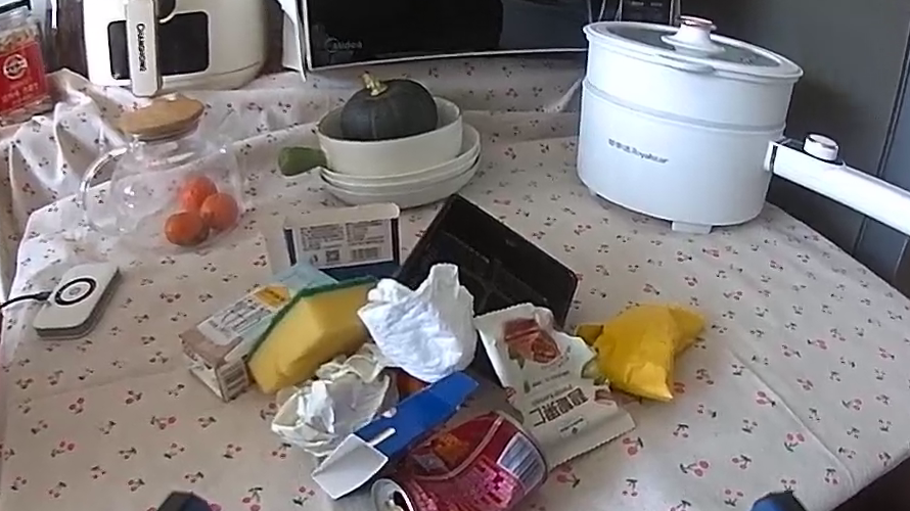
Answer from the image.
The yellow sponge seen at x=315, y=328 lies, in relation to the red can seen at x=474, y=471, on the left side of it in the image.
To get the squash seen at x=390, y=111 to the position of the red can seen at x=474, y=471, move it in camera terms 86 millimeters to the right, 288 millimeters down and 268 millimeters back.
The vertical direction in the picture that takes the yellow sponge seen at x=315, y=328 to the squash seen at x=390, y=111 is up.
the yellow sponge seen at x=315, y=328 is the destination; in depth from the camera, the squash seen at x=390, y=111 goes closer
